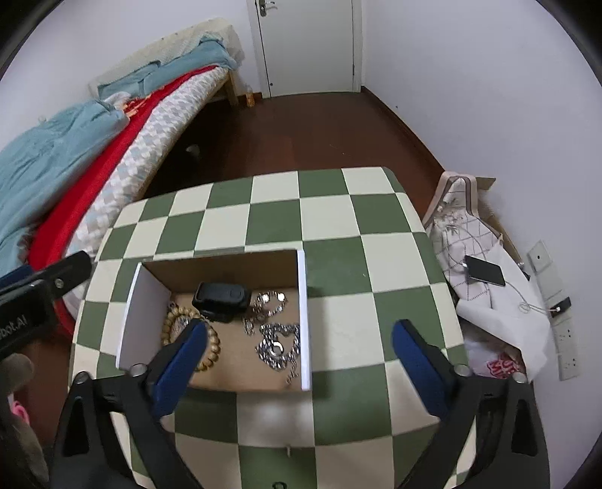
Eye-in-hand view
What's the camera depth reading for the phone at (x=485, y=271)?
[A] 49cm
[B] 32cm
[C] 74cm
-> [A]
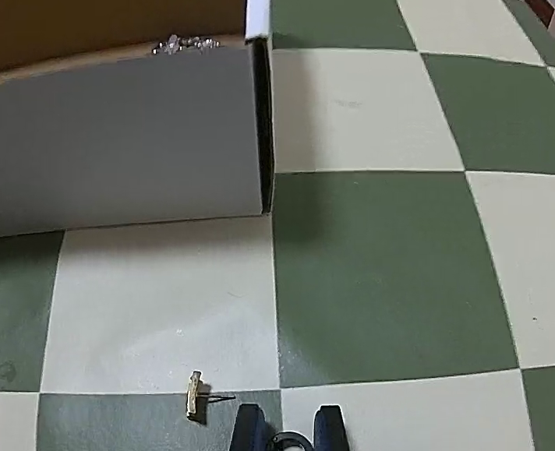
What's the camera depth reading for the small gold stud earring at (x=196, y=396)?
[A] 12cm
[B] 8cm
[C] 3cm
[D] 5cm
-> [A]
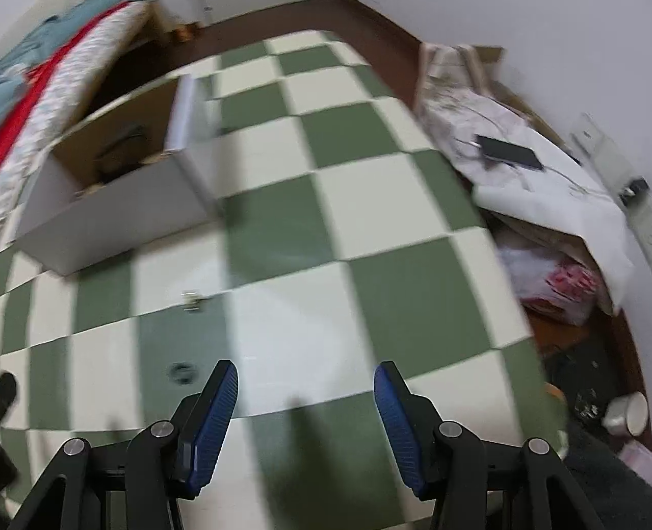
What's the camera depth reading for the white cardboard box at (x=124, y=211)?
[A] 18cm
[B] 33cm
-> [A]
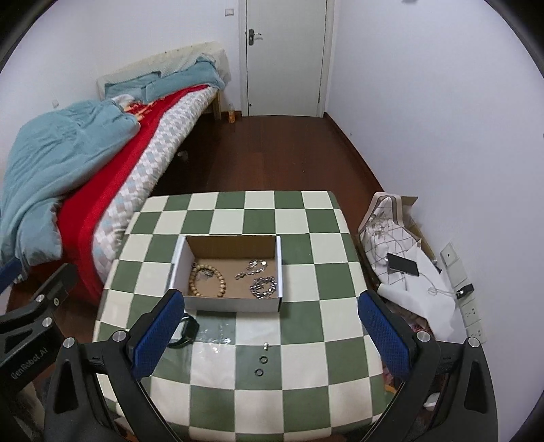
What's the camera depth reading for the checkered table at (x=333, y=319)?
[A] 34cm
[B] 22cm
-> [A]
